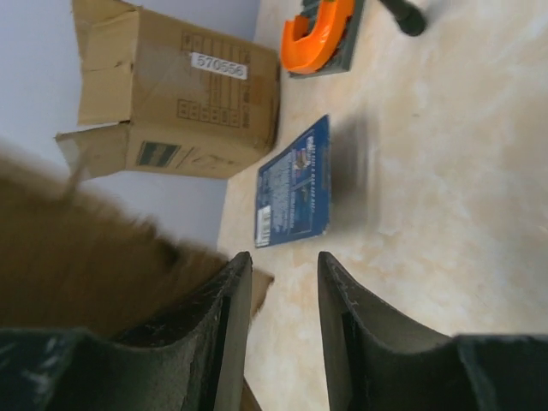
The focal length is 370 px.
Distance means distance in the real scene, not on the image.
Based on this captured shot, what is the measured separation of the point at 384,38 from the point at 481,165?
15.8 cm

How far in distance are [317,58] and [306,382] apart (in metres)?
0.32

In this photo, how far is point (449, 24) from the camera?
0.24 metres

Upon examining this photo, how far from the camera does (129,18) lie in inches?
17.33

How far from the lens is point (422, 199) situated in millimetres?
249

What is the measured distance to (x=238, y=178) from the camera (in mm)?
639

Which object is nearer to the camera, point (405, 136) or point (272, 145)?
point (405, 136)

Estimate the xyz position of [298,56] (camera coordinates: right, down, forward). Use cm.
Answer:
(2.7, -16.3, 40.2)

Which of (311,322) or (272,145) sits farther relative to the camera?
(272,145)

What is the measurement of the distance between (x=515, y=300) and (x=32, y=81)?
0.71 metres

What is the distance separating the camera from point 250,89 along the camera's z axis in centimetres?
48.4

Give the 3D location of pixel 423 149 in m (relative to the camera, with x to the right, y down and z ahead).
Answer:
(0.104, -0.039, 0.253)

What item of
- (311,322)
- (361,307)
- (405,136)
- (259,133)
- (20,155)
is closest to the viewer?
(361,307)

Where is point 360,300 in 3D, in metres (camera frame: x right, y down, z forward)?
(0.023, 0.026, 0.098)

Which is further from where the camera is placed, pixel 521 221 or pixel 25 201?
pixel 521 221

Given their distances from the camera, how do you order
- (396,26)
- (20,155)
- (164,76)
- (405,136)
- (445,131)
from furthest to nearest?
(20,155) → (164,76) → (396,26) → (405,136) → (445,131)

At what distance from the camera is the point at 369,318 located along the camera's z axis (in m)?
0.09

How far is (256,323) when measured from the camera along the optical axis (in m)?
0.50

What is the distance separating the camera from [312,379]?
1.153ft

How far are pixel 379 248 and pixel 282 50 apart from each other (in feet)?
0.91

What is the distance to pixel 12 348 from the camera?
0.04m

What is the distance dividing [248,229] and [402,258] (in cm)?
33.4

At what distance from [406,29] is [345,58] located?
85mm
